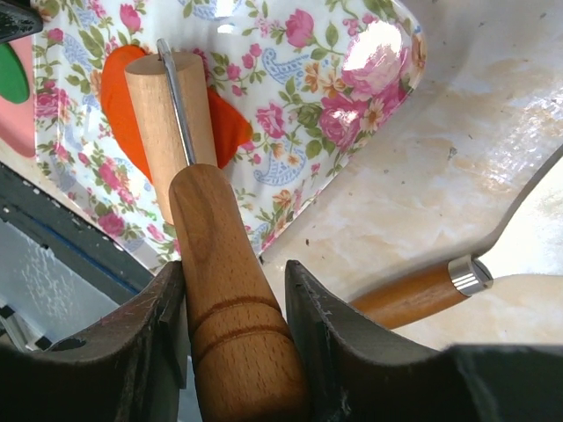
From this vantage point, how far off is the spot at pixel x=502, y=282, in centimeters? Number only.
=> 20.3
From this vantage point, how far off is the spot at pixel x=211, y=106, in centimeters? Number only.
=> 22.2
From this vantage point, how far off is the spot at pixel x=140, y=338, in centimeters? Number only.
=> 7.1
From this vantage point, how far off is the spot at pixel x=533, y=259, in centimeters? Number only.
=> 18.3
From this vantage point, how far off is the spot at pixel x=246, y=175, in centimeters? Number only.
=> 24.1
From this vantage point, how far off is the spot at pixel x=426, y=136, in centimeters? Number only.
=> 17.9
